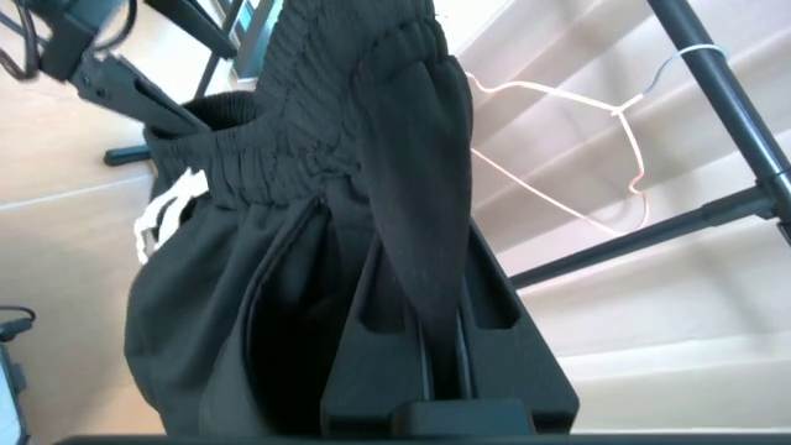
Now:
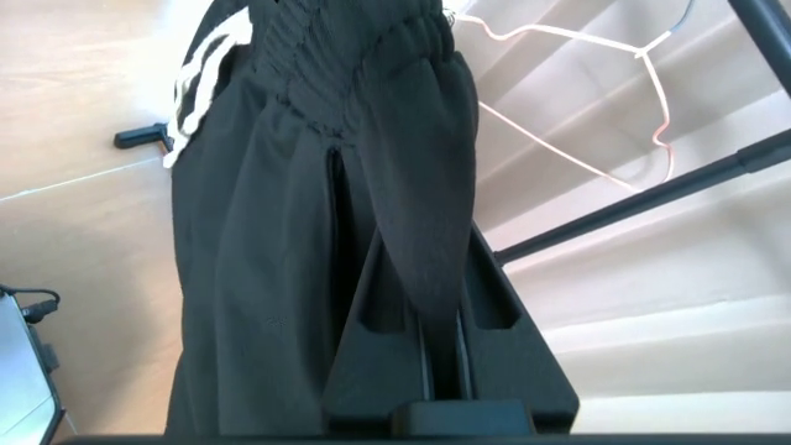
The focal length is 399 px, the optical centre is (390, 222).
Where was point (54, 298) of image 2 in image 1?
[30, 316]
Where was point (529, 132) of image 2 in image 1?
[510, 173]
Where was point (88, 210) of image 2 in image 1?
[72, 226]
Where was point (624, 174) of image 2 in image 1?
[603, 217]
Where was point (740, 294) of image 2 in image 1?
[709, 335]
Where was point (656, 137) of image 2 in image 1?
[632, 186]
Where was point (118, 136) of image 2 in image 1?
[108, 153]
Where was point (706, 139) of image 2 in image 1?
[677, 189]
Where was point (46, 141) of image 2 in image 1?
[35, 155]
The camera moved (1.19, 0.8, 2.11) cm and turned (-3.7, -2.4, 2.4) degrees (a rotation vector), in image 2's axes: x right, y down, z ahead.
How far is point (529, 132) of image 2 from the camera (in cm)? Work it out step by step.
Match in image 1: (510, 173)
Lens distortion: small
Corrected for the turn = (510, 173) rotated by (3.7, 2.4, -2.4) degrees = (527, 140)
Parallax in y = 140 − 132 = 8 px, too small to triangulate
Estimated depth ≈ 75.6 cm
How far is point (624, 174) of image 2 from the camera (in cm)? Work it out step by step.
Match in image 1: (603, 217)
Lens distortion: small
Corrected for the turn = (603, 217) rotated by (3.7, 2.4, -2.4) degrees = (625, 181)
Parallax in y = 181 − 174 = 7 px, too small to triangulate
Estimated depth ≈ 61.4 cm
